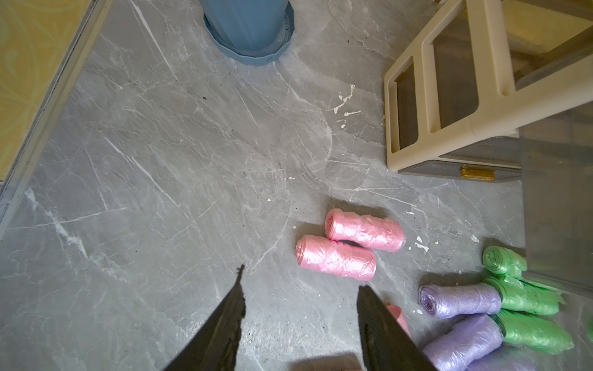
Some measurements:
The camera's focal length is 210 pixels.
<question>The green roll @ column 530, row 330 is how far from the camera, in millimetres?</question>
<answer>288</answer>
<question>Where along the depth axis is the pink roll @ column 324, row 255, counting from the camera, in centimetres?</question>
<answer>25.3</answer>
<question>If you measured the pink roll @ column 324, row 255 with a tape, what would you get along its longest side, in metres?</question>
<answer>0.102</answer>
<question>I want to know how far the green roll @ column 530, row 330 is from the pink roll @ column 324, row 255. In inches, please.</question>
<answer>12.3</answer>
